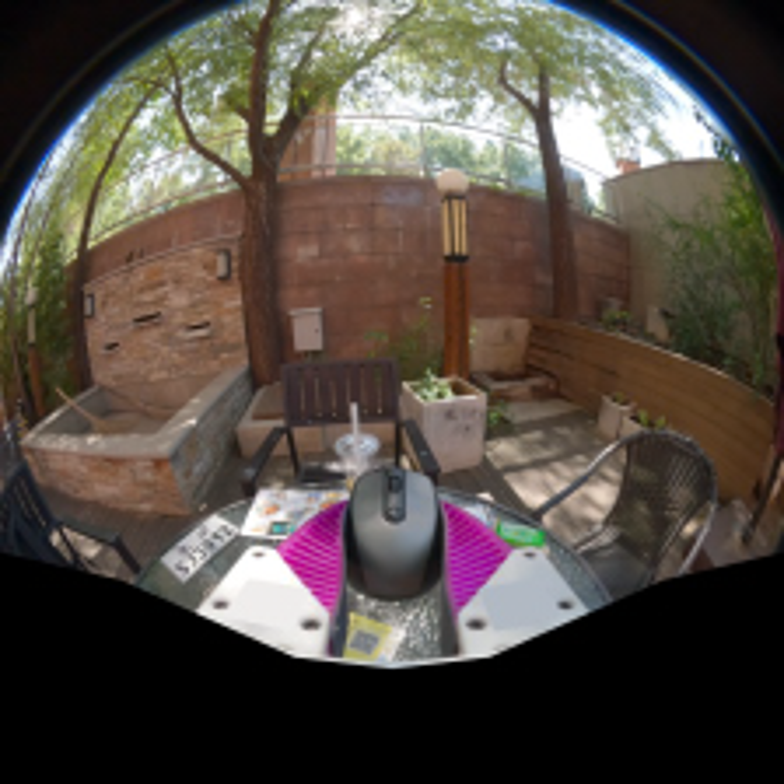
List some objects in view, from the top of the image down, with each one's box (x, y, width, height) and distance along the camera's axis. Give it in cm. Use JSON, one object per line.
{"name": "wooden lamp post", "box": [438, 168, 31, 210], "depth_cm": 185.0}
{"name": "gray metal box", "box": [290, 308, 32, 46], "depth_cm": 308.8}
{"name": "dark wooden armchair", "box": [242, 357, 199, 140], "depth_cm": 122.8}
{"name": "white square planter", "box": [402, 378, 84, 94], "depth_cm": 182.1}
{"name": "white square planter", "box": [598, 396, 36, 45], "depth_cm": 209.9}
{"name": "clear plastic cup", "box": [336, 434, 46, 56], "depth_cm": 59.2}
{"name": "white number sign", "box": [161, 518, 77, 63], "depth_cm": 45.1}
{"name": "green packet", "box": [497, 522, 49, 24], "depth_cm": 46.6}
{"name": "yellow QR code card", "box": [343, 612, 59, 50], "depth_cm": 30.7}

